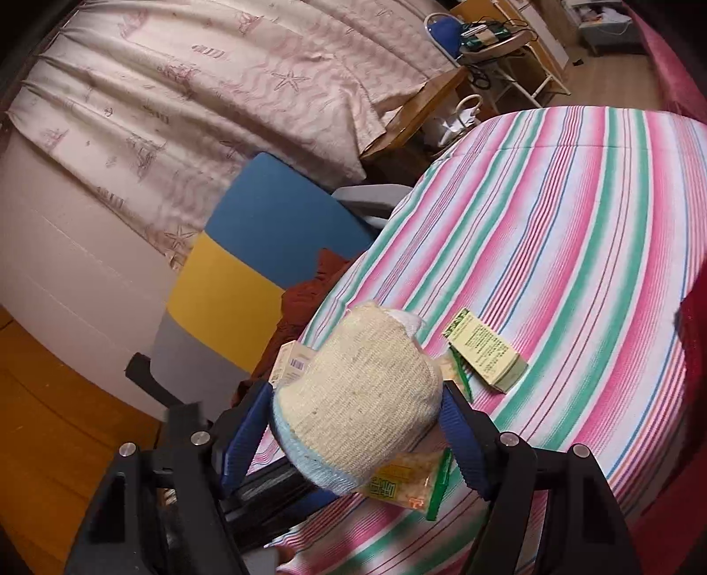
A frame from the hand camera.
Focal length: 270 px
<question>Which is nearer to the camera, would you say: the spot at column 574, row 369 or the spot at column 227, row 131?</question>
<answer>spot at column 574, row 369</answer>
<question>Say the depth of the spot at column 544, row 420. (in cm)</question>
<answer>14.6</answer>
<question>How far is the spot at column 221, row 395 from where the picture was taken? (in cm)</question>
<answer>107.8</answer>
